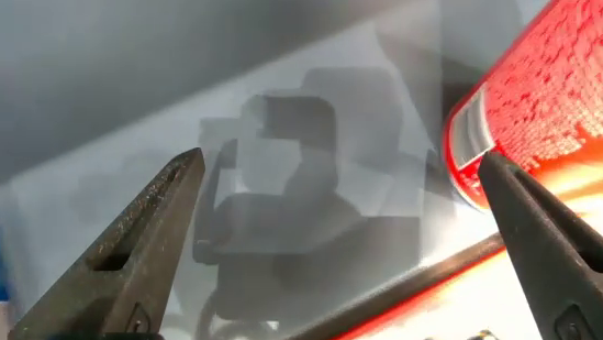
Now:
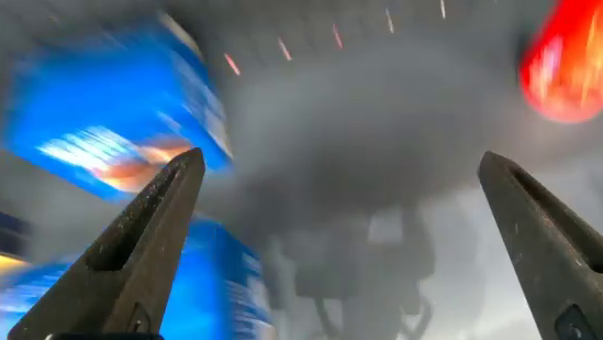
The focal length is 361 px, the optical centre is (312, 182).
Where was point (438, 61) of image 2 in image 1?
out of view
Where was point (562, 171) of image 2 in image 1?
out of view
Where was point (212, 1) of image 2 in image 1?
out of view
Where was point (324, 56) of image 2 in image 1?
out of view
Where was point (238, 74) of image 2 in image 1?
out of view
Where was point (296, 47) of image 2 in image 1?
out of view
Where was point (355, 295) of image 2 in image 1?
hidden
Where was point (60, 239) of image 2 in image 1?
out of view
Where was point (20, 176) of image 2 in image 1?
out of view
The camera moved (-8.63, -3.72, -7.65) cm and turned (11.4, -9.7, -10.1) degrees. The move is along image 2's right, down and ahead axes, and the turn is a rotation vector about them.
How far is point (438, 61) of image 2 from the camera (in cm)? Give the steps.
In image 1: out of view, so can't triangulate
Depth by eye ~ 31.1 cm
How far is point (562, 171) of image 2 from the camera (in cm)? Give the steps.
In image 1: out of view, so can't triangulate
Depth by eye ~ 26.0 cm
